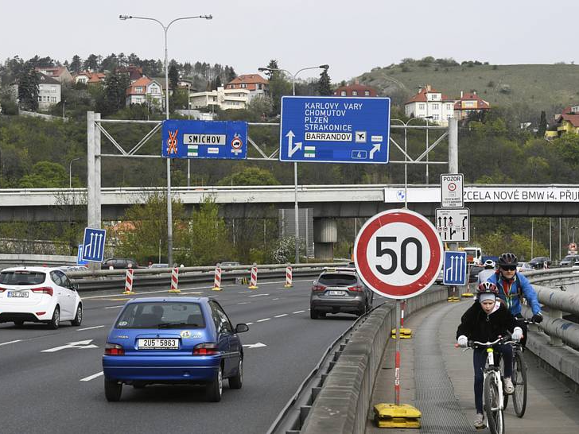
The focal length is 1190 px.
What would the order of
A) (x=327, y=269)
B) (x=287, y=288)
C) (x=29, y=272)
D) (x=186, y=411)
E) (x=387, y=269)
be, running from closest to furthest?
(x=387, y=269) < (x=186, y=411) < (x=29, y=272) < (x=327, y=269) < (x=287, y=288)

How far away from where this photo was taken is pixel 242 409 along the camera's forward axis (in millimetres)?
13479

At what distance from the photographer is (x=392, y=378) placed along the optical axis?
1610 cm

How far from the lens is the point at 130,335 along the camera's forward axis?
13.8m

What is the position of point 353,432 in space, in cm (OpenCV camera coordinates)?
(45, 151, 829)

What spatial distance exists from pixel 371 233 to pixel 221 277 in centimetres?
5325

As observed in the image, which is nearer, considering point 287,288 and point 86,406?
point 86,406

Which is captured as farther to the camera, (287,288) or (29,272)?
(287,288)

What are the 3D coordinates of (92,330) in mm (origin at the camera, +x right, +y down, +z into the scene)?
(-4493, 2587, 27115)

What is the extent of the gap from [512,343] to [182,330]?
167 inches

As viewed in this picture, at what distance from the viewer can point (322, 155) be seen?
4568cm

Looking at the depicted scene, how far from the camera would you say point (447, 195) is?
28951 millimetres

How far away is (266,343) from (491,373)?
44.1 feet

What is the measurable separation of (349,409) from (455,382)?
24.4 feet

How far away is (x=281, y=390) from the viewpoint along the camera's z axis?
15.4 meters

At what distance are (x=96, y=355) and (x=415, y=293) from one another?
35.1ft

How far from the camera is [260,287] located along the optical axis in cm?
6135

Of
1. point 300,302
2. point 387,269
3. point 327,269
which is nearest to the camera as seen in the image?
point 387,269

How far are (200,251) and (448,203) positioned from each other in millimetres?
51405

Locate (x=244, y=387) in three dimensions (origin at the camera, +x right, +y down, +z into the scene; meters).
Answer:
(-0.60, 2.28, 15.89)

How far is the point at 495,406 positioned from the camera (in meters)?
10.5

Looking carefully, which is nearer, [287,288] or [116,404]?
[116,404]

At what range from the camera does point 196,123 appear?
46.1m
